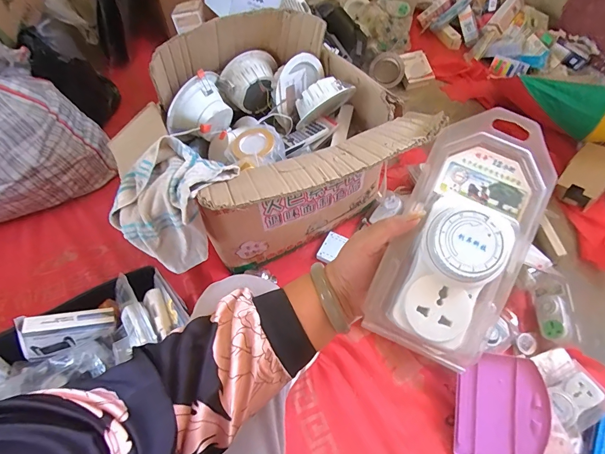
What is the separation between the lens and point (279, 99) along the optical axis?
83.5cm

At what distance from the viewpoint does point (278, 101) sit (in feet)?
2.76

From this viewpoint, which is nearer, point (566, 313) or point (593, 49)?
point (566, 313)

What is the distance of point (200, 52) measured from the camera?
2.448ft

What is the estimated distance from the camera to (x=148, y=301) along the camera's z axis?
706mm

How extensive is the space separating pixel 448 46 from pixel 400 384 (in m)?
1.40

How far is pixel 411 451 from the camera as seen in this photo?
70.7cm

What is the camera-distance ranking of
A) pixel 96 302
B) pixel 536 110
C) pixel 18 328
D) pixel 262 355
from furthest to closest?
pixel 536 110, pixel 96 302, pixel 18 328, pixel 262 355

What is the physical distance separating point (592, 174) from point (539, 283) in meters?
0.40

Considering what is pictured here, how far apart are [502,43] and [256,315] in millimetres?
1560

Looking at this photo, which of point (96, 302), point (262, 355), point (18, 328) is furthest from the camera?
point (96, 302)

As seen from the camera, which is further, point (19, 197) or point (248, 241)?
point (19, 197)

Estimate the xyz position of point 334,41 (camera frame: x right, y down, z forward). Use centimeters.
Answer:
(9.6, -55.3, 104.2)

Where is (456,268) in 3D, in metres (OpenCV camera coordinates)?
(0.122, 0.033, 0.278)

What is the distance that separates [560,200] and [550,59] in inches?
27.39

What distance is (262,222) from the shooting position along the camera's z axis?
2.575ft

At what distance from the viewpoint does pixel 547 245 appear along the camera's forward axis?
907mm

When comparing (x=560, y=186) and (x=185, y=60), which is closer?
(x=185, y=60)

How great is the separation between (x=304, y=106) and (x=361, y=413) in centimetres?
69.5

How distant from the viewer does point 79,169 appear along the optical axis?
1.08 metres

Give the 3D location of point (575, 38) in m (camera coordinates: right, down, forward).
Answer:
(1.092, -0.753, 1.399)

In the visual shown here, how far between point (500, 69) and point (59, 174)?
1.61 metres

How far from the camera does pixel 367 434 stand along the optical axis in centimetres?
72.4
